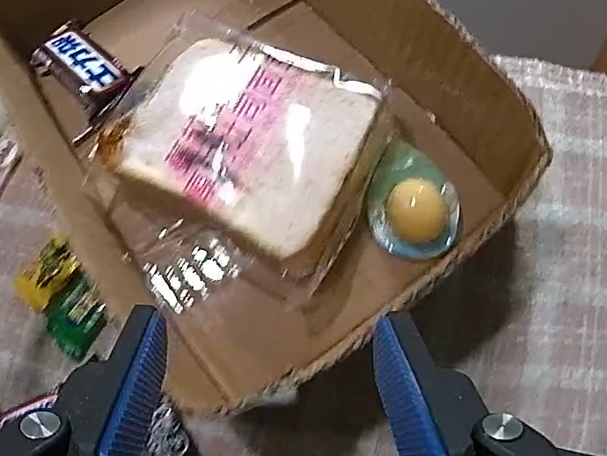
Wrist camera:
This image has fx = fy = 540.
**Identify which is larger in the physical world, the bagged bread slice or the yellow candy. Format: JSON**
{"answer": "bagged bread slice"}

**Keeping the bagged bread slice where it is, which way must the yellow candy be moved to reach it, right or left? Format: JSON**
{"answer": "left"}

**Moving the yellow candy toward the bagged bread slice: up or down, as seen in the picture? Format: JSON**
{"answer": "up"}

